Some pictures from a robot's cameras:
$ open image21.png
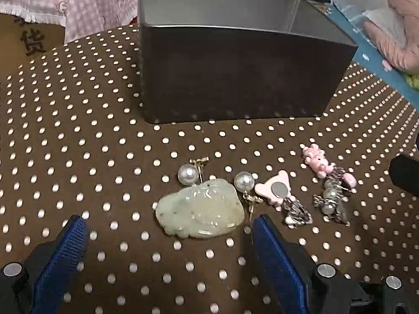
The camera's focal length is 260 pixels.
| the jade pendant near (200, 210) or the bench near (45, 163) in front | jade pendant |
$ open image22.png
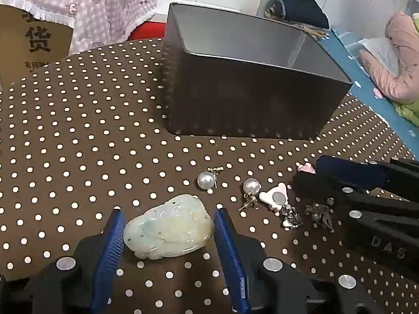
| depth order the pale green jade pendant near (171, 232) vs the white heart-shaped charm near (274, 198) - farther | white heart-shaped charm |
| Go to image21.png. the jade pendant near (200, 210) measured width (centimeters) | 2.8 |
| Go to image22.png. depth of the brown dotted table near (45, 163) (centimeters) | 15.8 |
